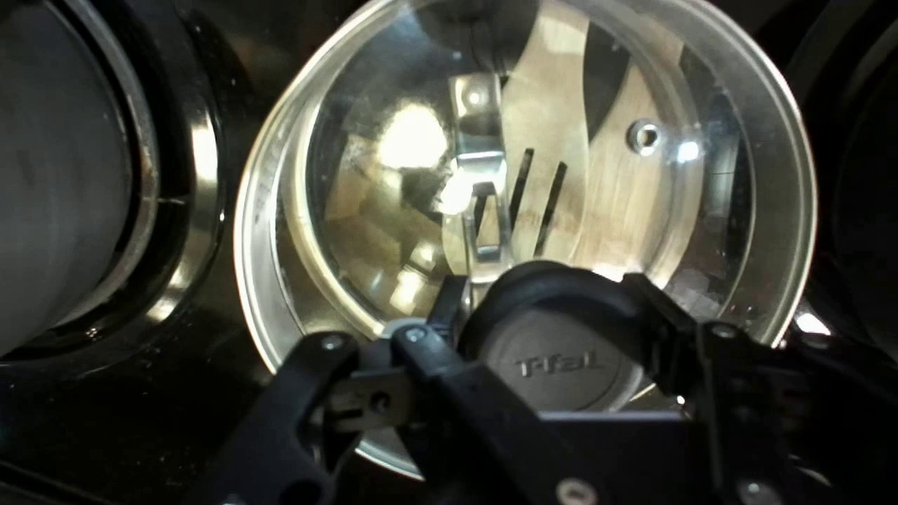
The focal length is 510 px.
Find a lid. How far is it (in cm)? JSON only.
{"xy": [597, 158], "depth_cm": 21.1}
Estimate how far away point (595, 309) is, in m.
0.140
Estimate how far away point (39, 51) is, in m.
0.170
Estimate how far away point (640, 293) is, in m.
0.152
